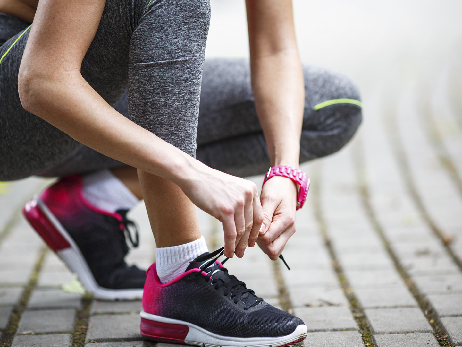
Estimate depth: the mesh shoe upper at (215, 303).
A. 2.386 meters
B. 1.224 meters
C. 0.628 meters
B. 1.224 meters
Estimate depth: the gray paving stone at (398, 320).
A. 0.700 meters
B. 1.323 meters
B. 1.323 meters
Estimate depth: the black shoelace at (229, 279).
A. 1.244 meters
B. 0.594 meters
A. 1.244 meters
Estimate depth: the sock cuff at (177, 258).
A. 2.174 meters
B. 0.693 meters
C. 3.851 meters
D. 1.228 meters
D. 1.228 meters
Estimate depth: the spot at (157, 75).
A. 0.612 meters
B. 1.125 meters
B. 1.125 meters
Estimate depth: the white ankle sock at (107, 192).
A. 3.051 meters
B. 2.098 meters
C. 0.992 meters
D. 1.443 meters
D. 1.443 meters
